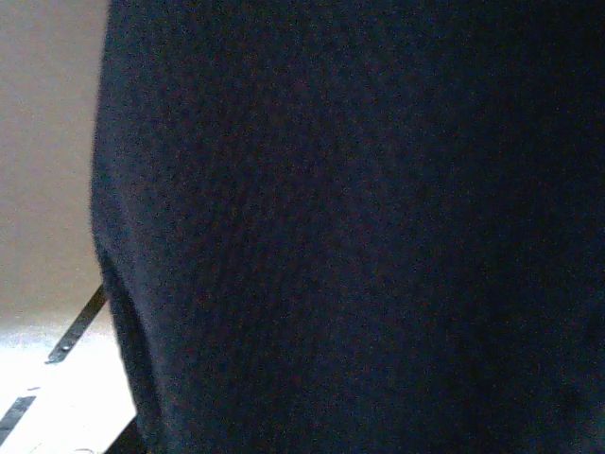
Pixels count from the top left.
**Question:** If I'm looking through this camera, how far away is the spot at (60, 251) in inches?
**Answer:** Maybe 2.9 inches.

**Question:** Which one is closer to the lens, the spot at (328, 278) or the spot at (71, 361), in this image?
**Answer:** The spot at (328, 278) is nearer the lens.

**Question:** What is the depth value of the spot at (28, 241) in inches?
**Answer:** Around 2.7 inches.

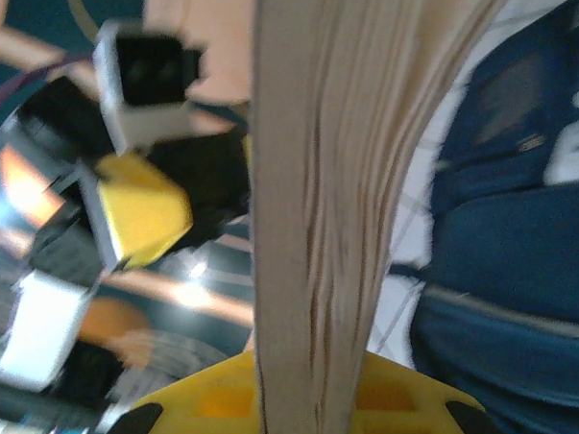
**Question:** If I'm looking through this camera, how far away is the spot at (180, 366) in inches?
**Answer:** Maybe 31.5 inches.

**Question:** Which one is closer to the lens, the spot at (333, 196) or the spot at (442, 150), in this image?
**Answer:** The spot at (333, 196) is nearer the lens.

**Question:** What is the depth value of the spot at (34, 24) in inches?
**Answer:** Around 24.7 inches.

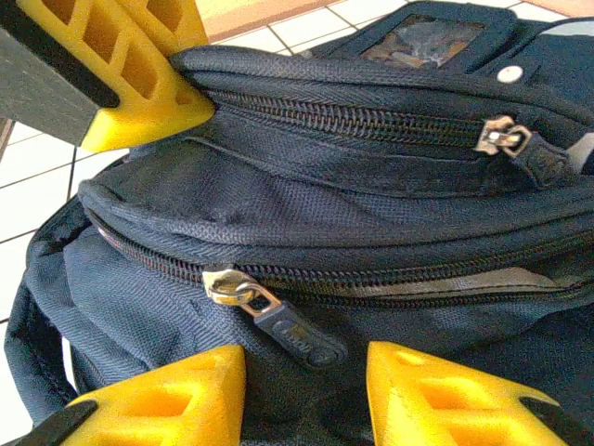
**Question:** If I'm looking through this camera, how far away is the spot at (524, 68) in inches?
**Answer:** Maybe 9.7 inches.

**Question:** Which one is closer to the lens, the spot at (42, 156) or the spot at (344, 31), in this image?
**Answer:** The spot at (42, 156) is nearer the lens.

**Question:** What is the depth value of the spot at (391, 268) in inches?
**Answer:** Around 3.7 inches.

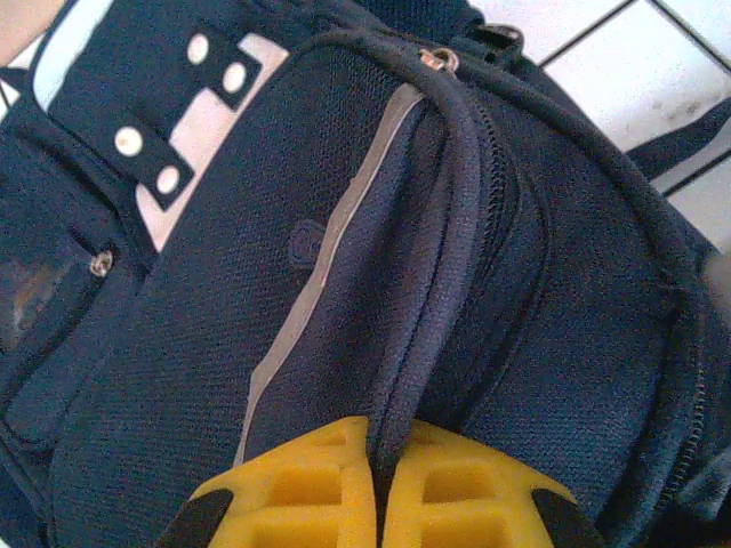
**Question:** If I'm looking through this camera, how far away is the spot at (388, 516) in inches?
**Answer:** Maybe 2.3 inches.

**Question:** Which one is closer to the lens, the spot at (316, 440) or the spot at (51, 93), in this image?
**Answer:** The spot at (316, 440) is nearer the lens.

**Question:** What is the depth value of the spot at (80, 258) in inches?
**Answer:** Around 10.5 inches.

